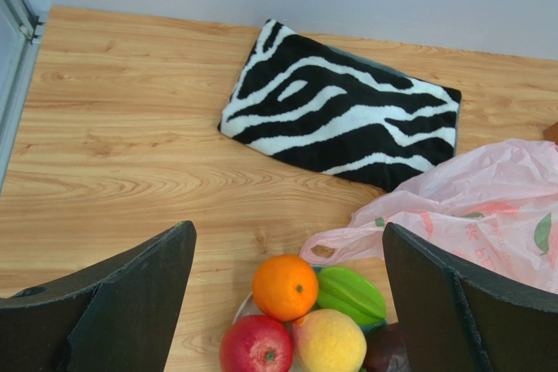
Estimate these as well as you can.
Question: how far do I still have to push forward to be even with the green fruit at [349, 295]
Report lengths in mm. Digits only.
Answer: 74

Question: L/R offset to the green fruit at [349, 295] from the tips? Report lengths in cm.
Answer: 6.8 right

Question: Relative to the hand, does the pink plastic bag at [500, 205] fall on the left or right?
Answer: right

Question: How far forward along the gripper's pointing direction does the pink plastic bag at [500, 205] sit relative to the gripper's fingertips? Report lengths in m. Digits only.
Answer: 0.177

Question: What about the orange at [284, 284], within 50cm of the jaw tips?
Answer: Yes

